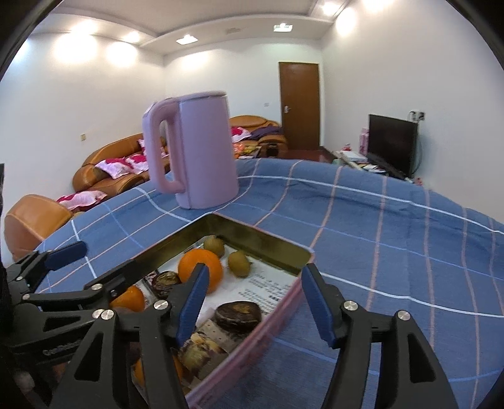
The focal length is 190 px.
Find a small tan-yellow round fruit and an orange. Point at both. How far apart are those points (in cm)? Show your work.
Small tan-yellow round fruit: pixel (238, 263), depth ≈ 20.4 cm
Orange: pixel (195, 256), depth ≈ 18.7 cm
Offset in the image plane ≈ 4.4 cm
Depth offset = 20.4 - 18.7 = 1.7 cm
Distance = √(offset in the image plane² + depth offset²) = √(4.4² + 1.7²) = 4.7 cm
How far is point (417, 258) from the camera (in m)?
0.195
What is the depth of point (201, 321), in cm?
16.0
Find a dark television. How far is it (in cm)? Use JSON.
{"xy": [392, 138], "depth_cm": 124.1}
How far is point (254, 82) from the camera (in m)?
3.387
